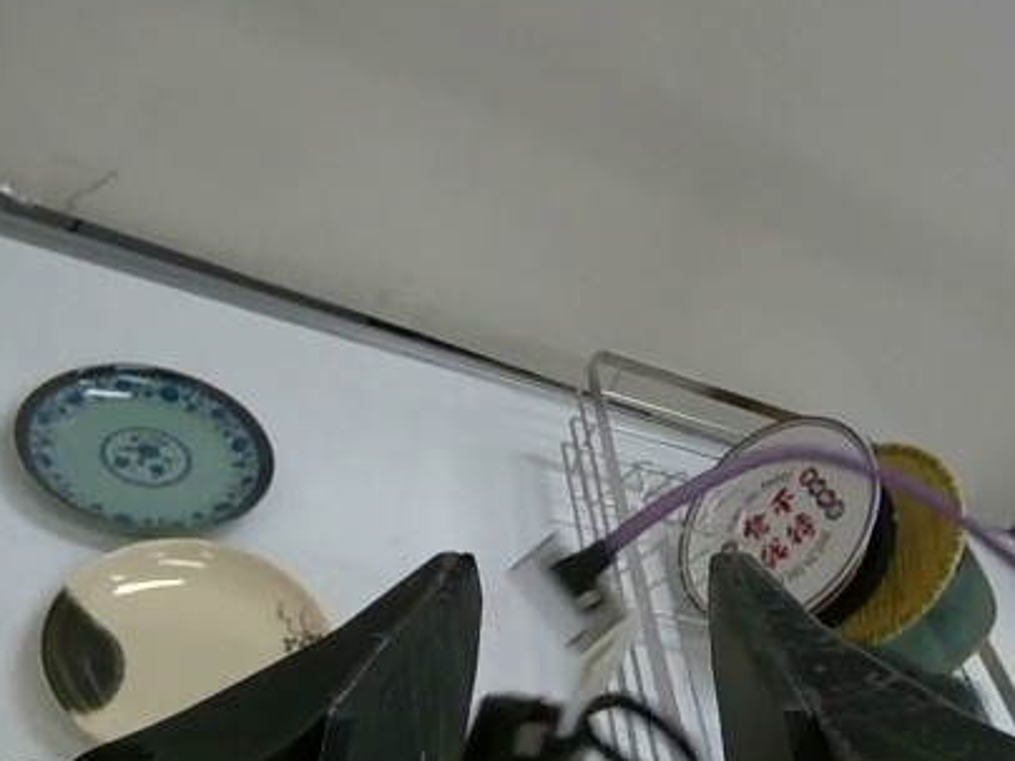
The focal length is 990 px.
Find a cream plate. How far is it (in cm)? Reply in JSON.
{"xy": [177, 619], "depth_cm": 55.0}
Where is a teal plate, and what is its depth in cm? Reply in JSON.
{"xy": [144, 448], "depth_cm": 62.6}
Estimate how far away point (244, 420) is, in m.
0.672
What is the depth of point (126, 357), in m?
0.683
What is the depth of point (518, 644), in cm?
66.1
